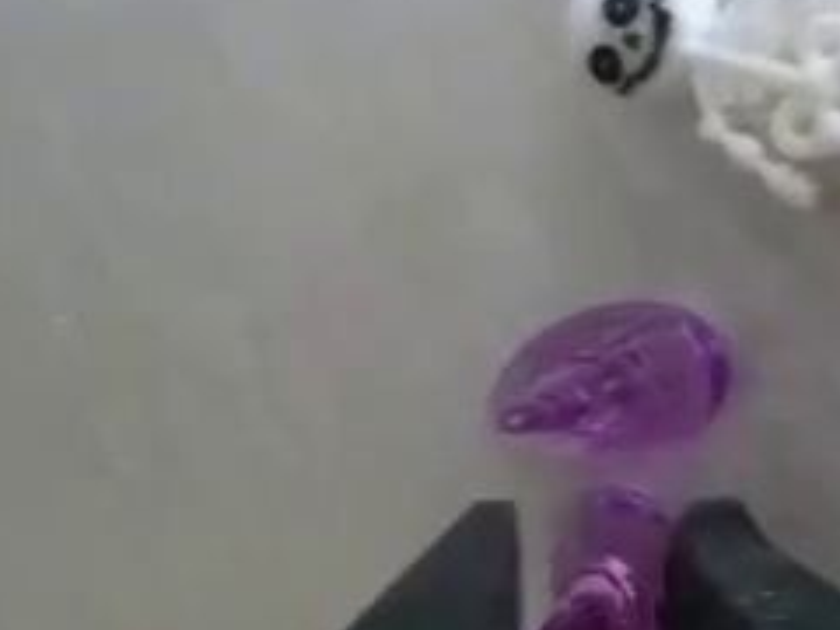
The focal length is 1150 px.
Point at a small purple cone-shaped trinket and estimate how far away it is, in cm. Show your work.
Pixel: (621, 379)
Edge pixels: (610, 306), (610, 449)
Span in the image = 449 - 306 = 143 px
Physical span ≈ 1.3 cm
Distance = focal length · physical span / span in the image = 1150 · 1.3 / 143 = 10.5 cm
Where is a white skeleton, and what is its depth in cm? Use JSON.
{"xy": [775, 54], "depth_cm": 8.8}
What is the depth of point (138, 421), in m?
0.14
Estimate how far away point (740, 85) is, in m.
0.09
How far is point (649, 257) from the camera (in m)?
0.10
